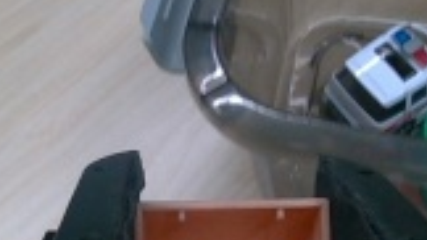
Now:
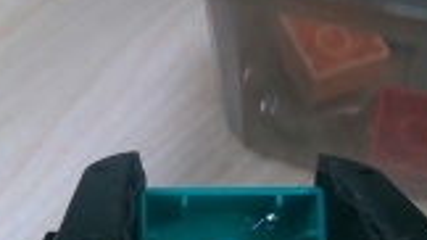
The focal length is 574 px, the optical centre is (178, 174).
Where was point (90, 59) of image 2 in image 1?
[143, 147]
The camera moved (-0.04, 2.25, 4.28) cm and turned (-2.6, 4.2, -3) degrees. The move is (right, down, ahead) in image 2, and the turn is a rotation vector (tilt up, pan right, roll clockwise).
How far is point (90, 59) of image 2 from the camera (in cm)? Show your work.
Match in image 1: (143, 147)
Lens distortion: small
Corrected for the turn = (143, 147) rotated by (2.6, -4.2, 3) degrees = (102, 118)
Disparity in y = 118 - 59 = 59 px
Pixels from centre = 118 - 174 = -56 px
Depth = (focal length * move down - pixels from centre * move ahead) / disparity = (574 * 2.25 - (-56) * 4.28) / 59 = (1291.5 - (-239.68)) / 59 = 1531.18 / 59 = 26.0 cm
